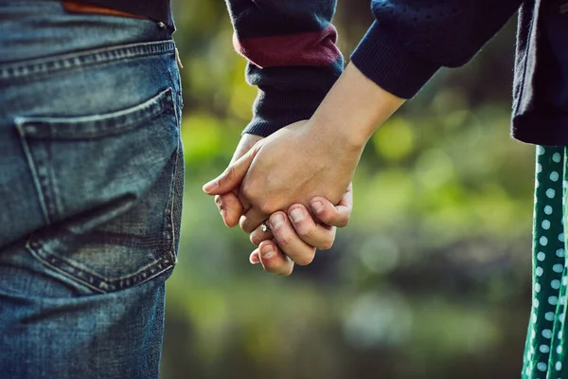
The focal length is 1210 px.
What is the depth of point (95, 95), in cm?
106.0
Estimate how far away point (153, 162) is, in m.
1.109
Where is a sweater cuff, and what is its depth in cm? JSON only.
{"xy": [391, 63], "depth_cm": 117.6}
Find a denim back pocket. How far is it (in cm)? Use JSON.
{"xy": [107, 193], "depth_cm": 107.3}
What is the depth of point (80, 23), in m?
1.055
